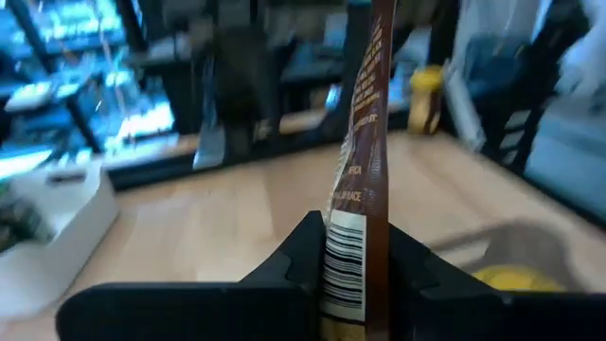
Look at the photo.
Tell me how far into the scene the brown packet at pixel (365,151) sits, measured from the camera. (in millimeters) No need to be exact.
79 mm
Tell me how far into the scene the point at (154,226) sits, measured from the camera. (in millimeters) No need to be exact.
418 mm
Tell me how far into the scene the point at (311,140) sits, measured from the camera. (in millimeters) No need to be exact.
552 mm
Tell me how far into the scene the point at (53,220) sits, measured from the camera. (in millimeters) No need to be exact.
448 mm
Tell me how far into the scene the point at (220,166) sits, measured from the camera. (in millimeters) No need to be exact.
529 mm
Tell me how far into the scene the point at (57,241) sits, measured from the camera. (in millimeters) No need to be exact.
328 mm
Which would the camera see as farther away: the point at (58,128) or the point at (469,170)?
the point at (58,128)
